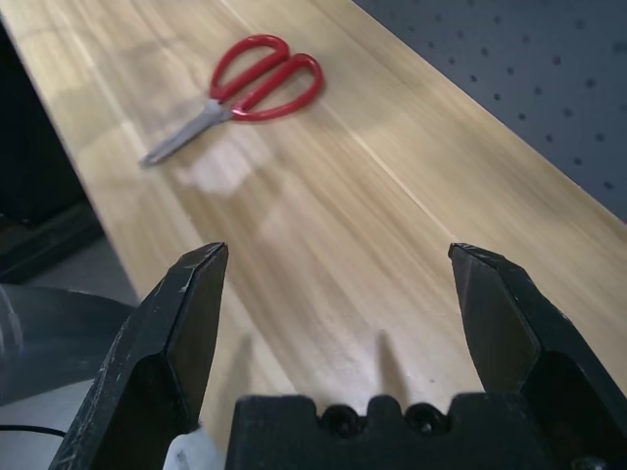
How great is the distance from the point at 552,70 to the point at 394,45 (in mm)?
145

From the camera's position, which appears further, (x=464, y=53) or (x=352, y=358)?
(x=464, y=53)

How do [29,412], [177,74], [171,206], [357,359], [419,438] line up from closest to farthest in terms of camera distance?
[419,438] → [357,359] → [171,206] → [177,74] → [29,412]

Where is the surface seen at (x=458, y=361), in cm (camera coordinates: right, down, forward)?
(8.5, 7.3, 22.0)

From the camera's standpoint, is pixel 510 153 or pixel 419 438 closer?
pixel 419 438

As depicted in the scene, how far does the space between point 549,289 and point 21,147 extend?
952 mm

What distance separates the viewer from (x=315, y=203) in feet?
0.906

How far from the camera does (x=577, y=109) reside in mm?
240

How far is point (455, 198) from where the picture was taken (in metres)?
0.269

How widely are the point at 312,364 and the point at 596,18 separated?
244 millimetres

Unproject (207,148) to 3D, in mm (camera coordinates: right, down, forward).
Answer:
(-80, -67, 307)

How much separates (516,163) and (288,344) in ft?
0.671

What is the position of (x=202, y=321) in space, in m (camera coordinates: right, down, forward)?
(-0.028, 0.023, 0.101)

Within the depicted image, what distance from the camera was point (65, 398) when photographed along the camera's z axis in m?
0.800

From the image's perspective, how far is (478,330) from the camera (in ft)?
0.347

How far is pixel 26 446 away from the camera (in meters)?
0.769

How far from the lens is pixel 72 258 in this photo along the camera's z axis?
915 mm

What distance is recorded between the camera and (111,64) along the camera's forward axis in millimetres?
358

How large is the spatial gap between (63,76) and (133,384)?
379mm

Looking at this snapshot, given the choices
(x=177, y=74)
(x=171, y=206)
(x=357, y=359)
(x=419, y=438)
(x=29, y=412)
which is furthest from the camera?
(x=29, y=412)

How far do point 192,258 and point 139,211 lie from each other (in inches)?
7.60

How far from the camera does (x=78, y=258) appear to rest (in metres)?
0.914

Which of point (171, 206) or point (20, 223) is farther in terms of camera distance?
point (20, 223)
